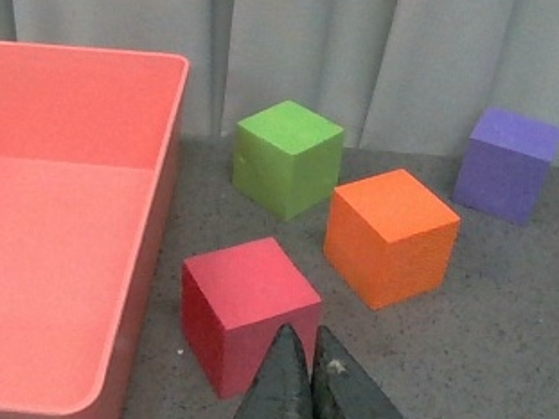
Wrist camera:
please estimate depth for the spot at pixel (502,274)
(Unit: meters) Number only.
0.533
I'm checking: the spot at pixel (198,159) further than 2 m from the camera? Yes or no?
no
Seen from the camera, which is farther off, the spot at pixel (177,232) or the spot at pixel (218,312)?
spot at pixel (177,232)
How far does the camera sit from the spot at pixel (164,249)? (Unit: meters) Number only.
0.516
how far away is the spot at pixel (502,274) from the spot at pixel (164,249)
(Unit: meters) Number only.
0.246
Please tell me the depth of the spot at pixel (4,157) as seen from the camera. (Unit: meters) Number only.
0.586
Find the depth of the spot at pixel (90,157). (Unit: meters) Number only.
0.586
